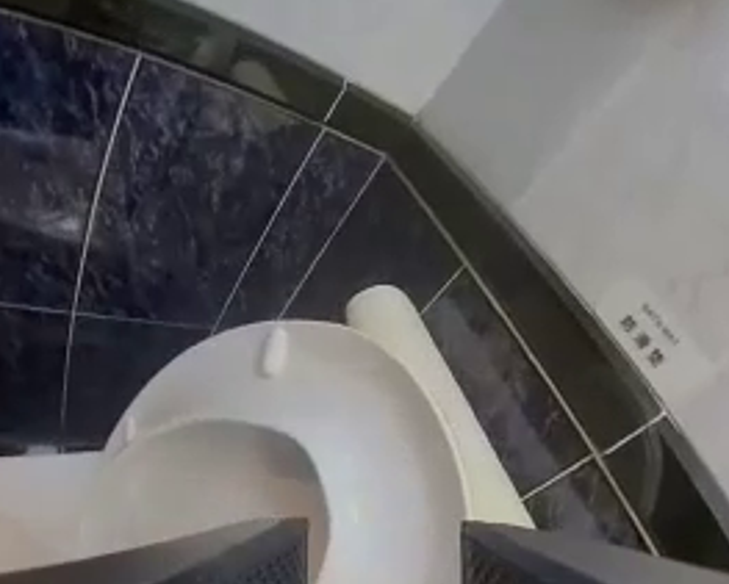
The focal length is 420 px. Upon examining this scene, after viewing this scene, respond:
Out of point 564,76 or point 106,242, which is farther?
point 106,242

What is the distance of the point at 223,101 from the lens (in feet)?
1.466

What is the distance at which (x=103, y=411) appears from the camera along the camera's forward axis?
0.772 metres

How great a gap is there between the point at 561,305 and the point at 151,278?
0.546 m

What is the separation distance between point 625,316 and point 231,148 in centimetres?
46.2

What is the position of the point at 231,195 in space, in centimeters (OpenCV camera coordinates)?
(-17.6, -12.9, 54.1)

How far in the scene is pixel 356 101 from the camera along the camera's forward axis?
502mm

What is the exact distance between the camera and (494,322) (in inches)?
15.89

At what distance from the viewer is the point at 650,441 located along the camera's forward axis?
26.8 cm

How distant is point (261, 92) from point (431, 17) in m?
0.219

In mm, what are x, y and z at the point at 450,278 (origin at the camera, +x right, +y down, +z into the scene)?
(95, -16, 458)

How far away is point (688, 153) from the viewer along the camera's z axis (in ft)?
0.912

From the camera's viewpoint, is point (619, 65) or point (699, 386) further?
point (619, 65)

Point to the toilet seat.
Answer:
(358, 510)

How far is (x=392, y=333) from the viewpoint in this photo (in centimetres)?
42.1

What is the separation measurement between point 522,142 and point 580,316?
19.5 centimetres

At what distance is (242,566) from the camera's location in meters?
0.082

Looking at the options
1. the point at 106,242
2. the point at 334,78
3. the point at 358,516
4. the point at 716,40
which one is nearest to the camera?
the point at 358,516
